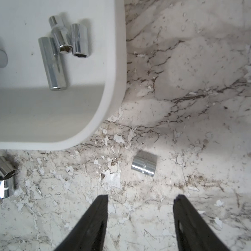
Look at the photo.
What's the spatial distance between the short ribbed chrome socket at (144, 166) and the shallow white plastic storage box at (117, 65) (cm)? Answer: Approx. 9.6 centimeters.
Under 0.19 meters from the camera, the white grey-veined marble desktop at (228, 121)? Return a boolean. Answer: True
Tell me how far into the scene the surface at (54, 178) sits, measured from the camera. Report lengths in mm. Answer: Approx. 190 millimeters.
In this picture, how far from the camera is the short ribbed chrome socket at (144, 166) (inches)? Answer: Approx. 5.5 inches.
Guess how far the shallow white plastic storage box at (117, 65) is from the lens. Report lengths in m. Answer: Approx. 0.080 meters.
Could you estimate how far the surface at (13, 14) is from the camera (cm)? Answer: Approx. 16.5 centimeters.
